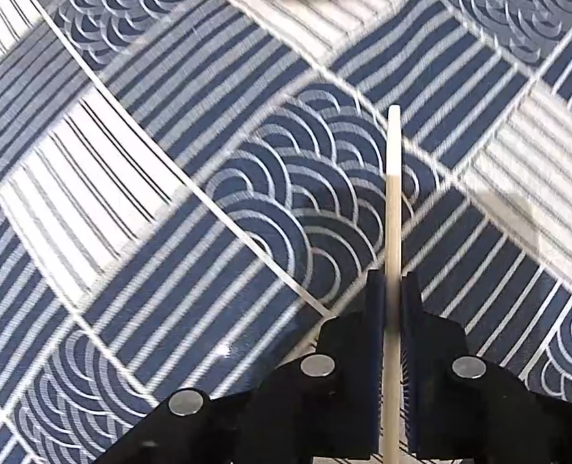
### At which pixel can you see the pale wooden chopstick, and how far away, in inches?
(x=393, y=181), 5.2 inches

### Point to the patterned tablecloth.
(x=151, y=147)

### Which lies at the greater depth: pixel (x=65, y=286) or pixel (x=294, y=409)?
pixel (x=65, y=286)

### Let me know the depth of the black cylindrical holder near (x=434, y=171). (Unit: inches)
Can't see any black cylindrical holder.

